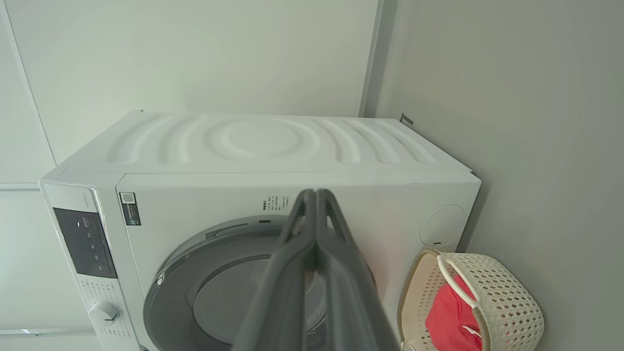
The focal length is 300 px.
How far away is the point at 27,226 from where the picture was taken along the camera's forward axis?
1.016 meters

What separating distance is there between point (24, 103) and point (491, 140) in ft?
4.295

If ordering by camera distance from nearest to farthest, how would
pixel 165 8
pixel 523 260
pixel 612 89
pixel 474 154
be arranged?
pixel 612 89 < pixel 523 260 < pixel 474 154 < pixel 165 8

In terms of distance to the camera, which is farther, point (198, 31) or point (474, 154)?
point (198, 31)

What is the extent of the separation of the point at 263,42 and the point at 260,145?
19.36 inches

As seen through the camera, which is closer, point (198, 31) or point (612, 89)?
point (612, 89)

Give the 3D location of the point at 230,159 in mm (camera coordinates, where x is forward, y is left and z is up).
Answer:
(570, 159, 31)

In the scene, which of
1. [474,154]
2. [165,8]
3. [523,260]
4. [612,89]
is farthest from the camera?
[165,8]

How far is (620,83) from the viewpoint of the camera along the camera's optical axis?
38.1 centimetres

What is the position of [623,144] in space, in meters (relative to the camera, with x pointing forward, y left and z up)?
(0.372, -0.399, 0.040)

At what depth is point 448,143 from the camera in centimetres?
75.4

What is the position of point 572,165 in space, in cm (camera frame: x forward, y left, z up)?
(44.0, -38.8, 1.5)

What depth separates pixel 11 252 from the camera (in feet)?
3.416

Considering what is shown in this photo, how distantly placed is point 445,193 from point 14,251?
1.492 metres

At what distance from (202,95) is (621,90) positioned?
101.6 centimetres

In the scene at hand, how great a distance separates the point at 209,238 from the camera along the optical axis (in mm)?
507

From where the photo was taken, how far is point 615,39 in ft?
1.277

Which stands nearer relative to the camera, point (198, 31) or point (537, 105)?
point (537, 105)

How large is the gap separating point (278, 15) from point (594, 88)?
0.836 meters

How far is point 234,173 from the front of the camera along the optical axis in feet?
1.721

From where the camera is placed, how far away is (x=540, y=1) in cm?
50.4

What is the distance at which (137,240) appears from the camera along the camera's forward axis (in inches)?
19.50

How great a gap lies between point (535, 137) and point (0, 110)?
55.85 inches
